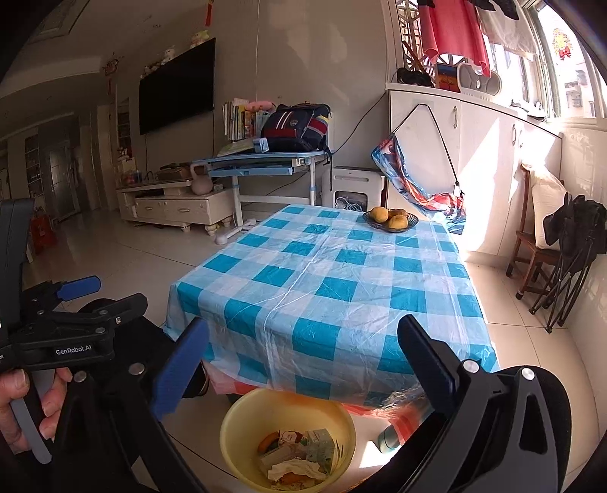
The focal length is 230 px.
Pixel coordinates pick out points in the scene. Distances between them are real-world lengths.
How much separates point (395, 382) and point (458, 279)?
0.223 m

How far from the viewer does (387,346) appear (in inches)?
9.64

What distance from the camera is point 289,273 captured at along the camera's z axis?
1.316ft

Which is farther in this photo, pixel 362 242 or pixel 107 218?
pixel 107 218

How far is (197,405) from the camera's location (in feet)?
1.781

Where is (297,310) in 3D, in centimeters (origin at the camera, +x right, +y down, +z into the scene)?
(-0.8, 7.7, 31.1)

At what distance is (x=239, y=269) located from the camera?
0.414 meters

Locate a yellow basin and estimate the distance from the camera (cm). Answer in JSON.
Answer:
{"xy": [235, 448], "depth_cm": 29.8}

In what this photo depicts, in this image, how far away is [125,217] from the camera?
2.140 meters

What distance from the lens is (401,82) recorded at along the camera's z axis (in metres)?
1.138

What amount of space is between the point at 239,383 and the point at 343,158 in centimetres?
145.7

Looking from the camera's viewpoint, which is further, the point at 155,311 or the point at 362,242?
the point at 155,311

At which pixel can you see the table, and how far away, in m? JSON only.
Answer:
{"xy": [334, 273], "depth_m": 0.400}

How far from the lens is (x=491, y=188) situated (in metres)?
0.983

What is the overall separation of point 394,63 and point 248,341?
5.777 feet

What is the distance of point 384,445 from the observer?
0.400 m

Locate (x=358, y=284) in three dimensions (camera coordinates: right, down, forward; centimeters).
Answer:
(8.8, 4.9, 36.6)

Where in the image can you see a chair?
(531, 243)

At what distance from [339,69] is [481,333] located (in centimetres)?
165.8

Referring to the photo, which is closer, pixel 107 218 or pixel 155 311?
pixel 155 311
